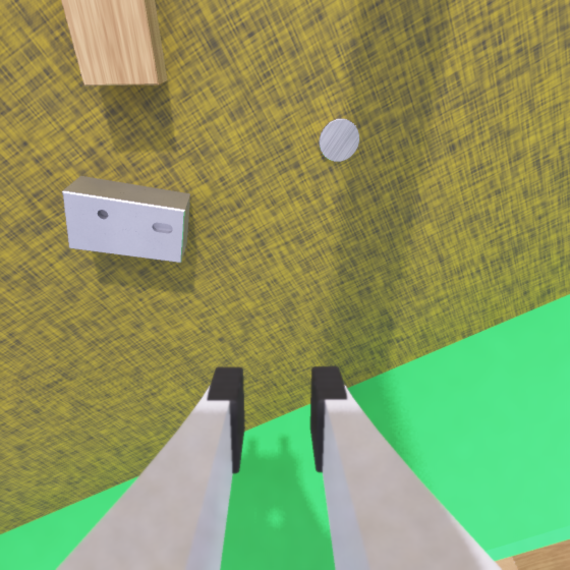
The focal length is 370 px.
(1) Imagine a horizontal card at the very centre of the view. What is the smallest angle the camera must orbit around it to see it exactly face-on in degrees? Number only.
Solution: 34
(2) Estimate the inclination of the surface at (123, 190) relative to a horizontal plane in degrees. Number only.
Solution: 90
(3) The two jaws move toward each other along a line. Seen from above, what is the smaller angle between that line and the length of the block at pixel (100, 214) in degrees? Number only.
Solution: 11
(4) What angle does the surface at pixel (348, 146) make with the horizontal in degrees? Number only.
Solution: 0
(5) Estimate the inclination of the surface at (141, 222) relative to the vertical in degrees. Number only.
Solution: 90
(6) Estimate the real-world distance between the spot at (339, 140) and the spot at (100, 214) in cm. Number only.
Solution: 14
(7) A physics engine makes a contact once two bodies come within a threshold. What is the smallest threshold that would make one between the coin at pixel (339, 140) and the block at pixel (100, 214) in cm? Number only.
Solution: 8
